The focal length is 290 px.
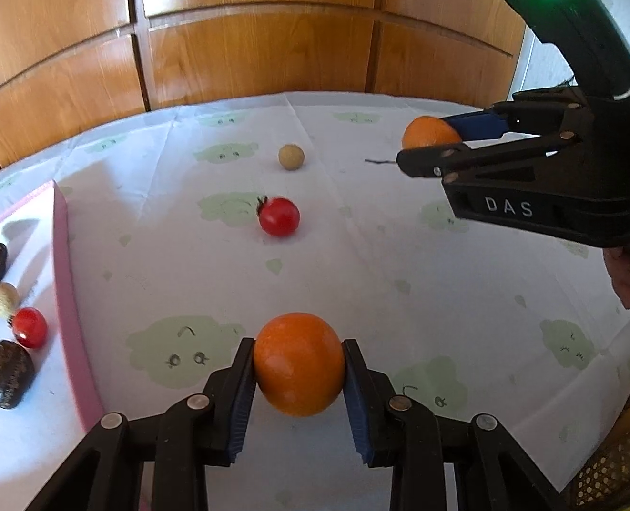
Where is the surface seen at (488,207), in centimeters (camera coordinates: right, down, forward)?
(6.4, -1.8, 9.3)

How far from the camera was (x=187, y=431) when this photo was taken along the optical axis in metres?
0.056

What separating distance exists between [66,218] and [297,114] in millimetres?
309

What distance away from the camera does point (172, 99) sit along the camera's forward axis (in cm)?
39.6

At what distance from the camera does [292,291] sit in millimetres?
177

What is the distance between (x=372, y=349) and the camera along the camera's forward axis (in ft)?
0.504

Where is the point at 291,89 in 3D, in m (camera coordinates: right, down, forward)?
(-0.036, -0.287, 0.446)

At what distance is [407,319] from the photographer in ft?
0.554

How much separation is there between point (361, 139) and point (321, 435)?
1.028 feet

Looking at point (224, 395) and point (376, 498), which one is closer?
point (224, 395)

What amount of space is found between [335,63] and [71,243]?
0.469 metres

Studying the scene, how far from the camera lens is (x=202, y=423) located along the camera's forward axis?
0.208ft

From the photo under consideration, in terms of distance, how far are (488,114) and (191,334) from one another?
21.6 cm

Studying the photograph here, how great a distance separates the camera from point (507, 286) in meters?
0.194

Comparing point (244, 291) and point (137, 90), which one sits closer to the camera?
point (244, 291)

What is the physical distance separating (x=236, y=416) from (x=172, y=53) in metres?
0.494

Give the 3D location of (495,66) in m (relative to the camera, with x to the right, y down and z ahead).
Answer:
(0.411, -0.427, 0.459)

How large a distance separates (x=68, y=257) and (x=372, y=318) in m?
0.229

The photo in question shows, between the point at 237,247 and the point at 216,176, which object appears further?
the point at 216,176

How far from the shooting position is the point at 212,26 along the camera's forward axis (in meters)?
0.326

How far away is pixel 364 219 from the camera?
9.06 inches

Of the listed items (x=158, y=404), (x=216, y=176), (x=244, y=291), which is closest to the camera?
(x=158, y=404)

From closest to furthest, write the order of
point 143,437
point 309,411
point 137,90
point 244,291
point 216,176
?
1. point 143,437
2. point 309,411
3. point 244,291
4. point 216,176
5. point 137,90
